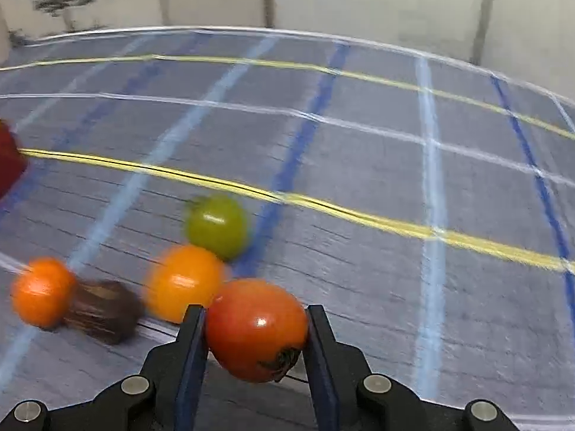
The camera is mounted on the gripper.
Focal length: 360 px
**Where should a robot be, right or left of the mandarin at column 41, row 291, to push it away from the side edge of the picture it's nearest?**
left

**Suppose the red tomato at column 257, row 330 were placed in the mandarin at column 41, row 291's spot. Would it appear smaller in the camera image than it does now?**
yes

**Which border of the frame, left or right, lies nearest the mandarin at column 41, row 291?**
left

